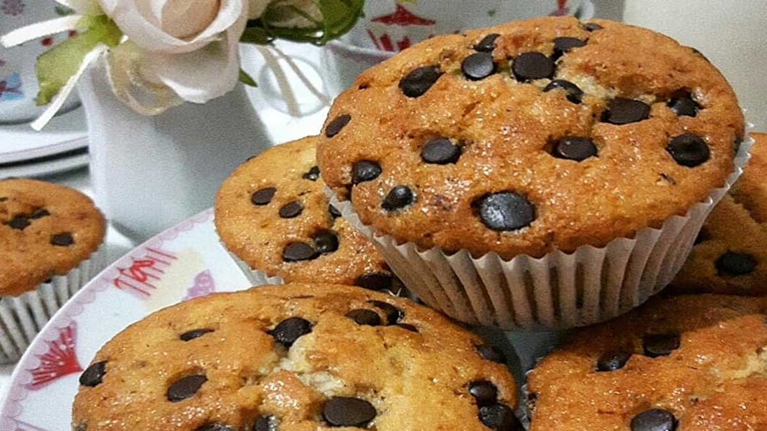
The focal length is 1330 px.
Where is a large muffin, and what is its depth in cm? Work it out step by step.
Position in the image: (296, 366)
Edge pixels: (82, 376), (502, 366)
Span in pixels = √((502 − 82)² + (376 − 366)²) = 420 px
Real span ≈ 7.1 cm
Depth = focal length × real span ÷ span in pixels = 1330 × 7.1 ÷ 420 = 22.5 cm
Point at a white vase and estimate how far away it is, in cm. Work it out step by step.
Position in the image: (164, 155)
Edge pixels: (91, 166), (268, 138)
Span in pixels = √((268 − 91)² + (166 − 138)²) = 179 px
Real span ≈ 4.3 cm
Depth = focal length × real span ÷ span in pixels = 1330 × 4.3 ÷ 179 = 31.9 cm
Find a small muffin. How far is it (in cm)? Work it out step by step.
Position in the image: (535, 167)
Edge pixels: (323, 176), (744, 152)
Span in pixels = √((744 − 323)² + (176 − 152)²) = 422 px
Real span ≈ 7.3 cm
Depth = focal length × real span ÷ span in pixels = 1330 × 7.3 ÷ 422 = 23.0 cm
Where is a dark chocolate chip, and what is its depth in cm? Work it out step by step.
Position in the image: (505, 211)
Edge pixels: (474, 205), (534, 214)
Span in pixels = √((534 − 474)² + (214 − 205)²) = 61 px
Real span ≈ 1.0 cm
Depth = focal length × real span ÷ span in pixels = 1330 × 1.0 ÷ 61 = 21.8 cm
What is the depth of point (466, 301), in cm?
24.1
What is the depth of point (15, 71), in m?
0.35
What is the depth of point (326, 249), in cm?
25.9
